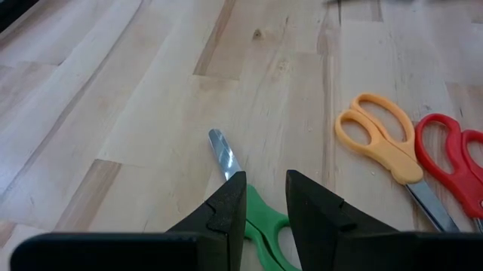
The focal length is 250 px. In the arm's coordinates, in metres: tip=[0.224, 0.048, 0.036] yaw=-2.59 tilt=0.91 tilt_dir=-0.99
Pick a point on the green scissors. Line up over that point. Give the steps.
Green scissors: at (256, 218)
Spot straight below the gripper: (263, 211)
Offset right in the picture: about -0.004 m
Offset up in the picture: about -0.005 m
Picture right, in the arm's axes = (cos(yaw), sin(yaw)) = (cos(-2.59), sin(-2.59)) = (-0.852, -0.524)
Picture up, in the arm's axes = (-sin(yaw), cos(yaw)) = (0.524, -0.852)
Move = offset right * picture right + offset up * picture up = -0.004 * (-0.852, -0.524) + (-0.005) * (0.524, -0.852) = (0.001, 0.006) m
Goal = tip + move = (0.224, 0.048) + (0.001, 0.006) = (0.225, 0.054) m
Distance to move = sqrt(0.001^2 + 0.006^2) = 0.006 m
Lined up before moving (within 0.02 m)? 0.006 < 0.02, so yes
